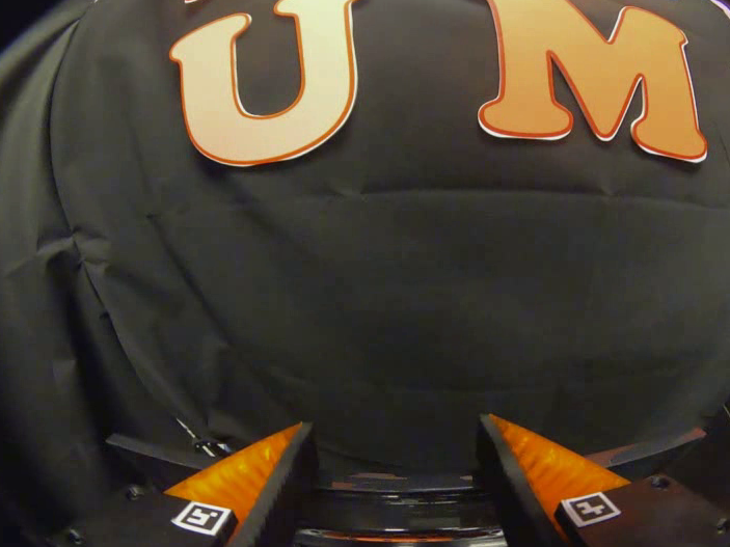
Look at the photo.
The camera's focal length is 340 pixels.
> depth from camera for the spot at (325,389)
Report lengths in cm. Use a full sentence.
The distance from the camera to the spot at (325,389) is 62.2 cm.
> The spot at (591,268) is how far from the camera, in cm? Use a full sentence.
The distance from the camera to the spot at (591,268) is 39.8 cm.
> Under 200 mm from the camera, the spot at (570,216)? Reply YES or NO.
NO.
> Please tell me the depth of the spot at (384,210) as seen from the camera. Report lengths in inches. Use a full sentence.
Seen from the camera, the spot at (384,210) lies at a depth of 17.1 in.
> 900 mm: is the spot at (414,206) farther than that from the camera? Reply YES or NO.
NO.
